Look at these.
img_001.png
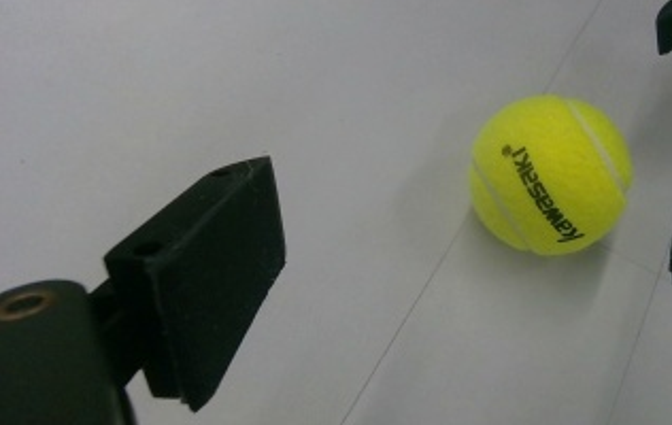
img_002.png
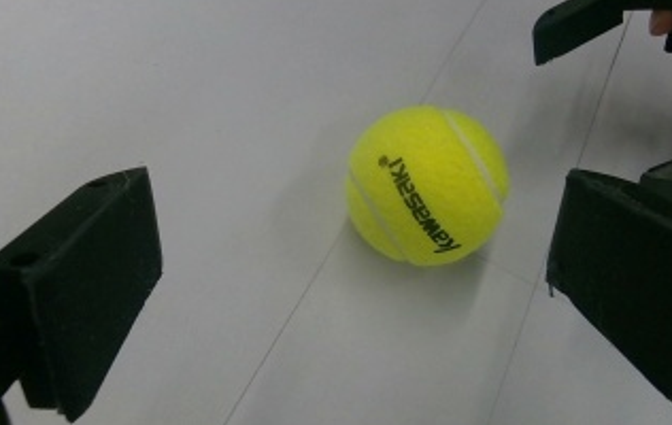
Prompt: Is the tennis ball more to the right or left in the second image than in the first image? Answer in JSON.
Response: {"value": "left"}

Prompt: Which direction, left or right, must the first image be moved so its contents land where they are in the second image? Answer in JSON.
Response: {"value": "left"}

